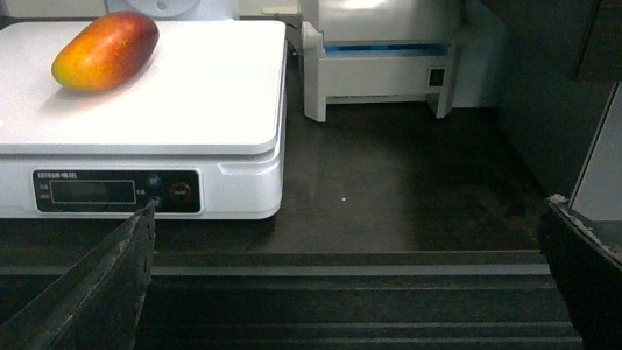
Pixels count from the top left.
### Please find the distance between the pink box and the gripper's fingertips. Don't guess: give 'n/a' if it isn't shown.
n/a

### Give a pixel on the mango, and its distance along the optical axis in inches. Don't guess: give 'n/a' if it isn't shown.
104,50, 16.1 in

